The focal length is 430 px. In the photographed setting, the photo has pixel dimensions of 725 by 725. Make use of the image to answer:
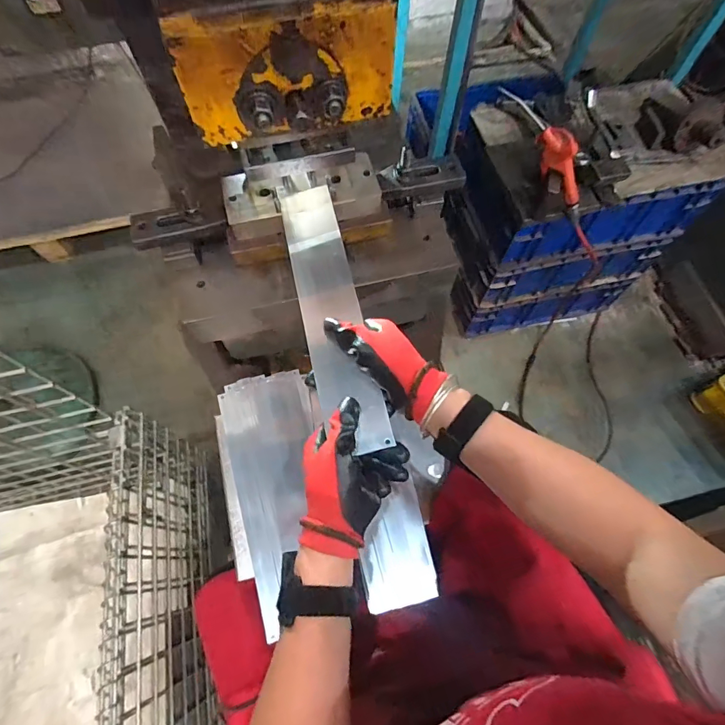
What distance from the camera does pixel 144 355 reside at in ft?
3.897

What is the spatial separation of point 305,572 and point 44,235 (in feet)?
4.520

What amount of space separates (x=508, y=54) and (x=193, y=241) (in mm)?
1619

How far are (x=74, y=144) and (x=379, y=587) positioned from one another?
147.7 cm

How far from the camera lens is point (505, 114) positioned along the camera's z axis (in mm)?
912

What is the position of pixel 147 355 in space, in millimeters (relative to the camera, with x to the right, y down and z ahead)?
(-590, -18, 1188)

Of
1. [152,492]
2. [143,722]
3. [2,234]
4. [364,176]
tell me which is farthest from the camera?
[2,234]

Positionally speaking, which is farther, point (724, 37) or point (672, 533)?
point (724, 37)

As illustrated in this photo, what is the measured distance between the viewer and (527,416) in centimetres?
123.7

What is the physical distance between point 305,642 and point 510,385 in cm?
107.5

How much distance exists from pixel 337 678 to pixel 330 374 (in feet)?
0.815

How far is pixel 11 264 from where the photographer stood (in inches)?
49.93

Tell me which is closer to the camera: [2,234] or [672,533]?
[672,533]

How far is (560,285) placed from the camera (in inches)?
43.84

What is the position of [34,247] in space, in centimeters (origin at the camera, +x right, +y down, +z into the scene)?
(-96.4, -33.7, 127.2)

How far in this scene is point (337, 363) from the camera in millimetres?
429

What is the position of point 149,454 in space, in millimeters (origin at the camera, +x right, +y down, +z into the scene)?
(-365, 157, 743)

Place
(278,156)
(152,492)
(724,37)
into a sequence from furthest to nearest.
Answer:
1. (724,37)
2. (152,492)
3. (278,156)

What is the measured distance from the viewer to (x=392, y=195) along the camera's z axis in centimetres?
56.2

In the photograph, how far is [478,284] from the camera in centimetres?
111.7

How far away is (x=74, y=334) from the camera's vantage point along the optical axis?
1387 mm

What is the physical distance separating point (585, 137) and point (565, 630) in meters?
0.863

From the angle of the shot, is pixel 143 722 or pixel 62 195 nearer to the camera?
pixel 143 722
